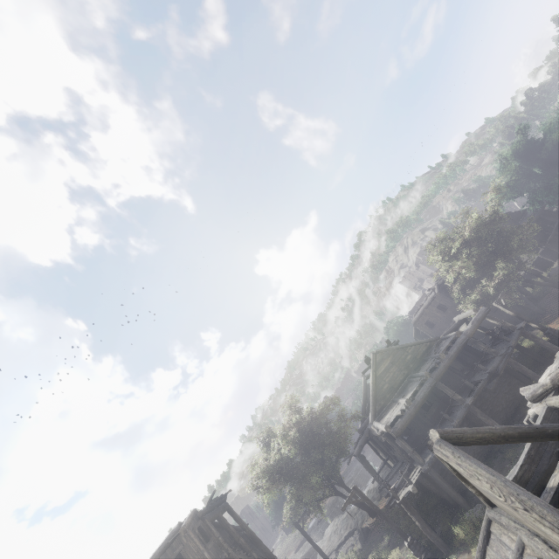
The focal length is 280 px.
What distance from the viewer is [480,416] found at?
1698 cm

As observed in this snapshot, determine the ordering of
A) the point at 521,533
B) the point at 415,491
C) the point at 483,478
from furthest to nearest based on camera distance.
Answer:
the point at 415,491, the point at 521,533, the point at 483,478

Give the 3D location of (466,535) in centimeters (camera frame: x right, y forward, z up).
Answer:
(943, 1407, -1291)

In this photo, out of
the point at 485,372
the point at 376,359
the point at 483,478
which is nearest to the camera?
the point at 483,478

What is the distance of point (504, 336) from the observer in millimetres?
19156

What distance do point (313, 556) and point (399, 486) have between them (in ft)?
128

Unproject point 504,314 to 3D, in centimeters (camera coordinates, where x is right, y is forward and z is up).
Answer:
(2345, 2914, -369)

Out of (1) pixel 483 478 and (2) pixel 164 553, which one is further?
(2) pixel 164 553

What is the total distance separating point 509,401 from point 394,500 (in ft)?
34.0

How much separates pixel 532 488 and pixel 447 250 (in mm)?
21431

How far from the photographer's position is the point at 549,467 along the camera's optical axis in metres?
9.74

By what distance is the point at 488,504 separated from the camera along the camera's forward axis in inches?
376

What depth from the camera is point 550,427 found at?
8297 mm

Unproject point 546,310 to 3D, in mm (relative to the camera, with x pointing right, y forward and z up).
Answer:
(25374, 26578, -2949)

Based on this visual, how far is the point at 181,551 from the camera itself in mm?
15938

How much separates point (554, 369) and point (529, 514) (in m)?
9.61

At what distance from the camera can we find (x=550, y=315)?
25.0 m

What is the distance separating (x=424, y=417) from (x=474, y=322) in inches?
301

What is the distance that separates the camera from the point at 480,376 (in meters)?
18.6

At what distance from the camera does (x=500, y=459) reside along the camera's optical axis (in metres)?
16.2

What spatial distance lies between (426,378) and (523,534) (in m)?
11.6

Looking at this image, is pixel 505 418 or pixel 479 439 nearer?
pixel 479 439

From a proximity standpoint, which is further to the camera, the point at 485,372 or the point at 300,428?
the point at 300,428
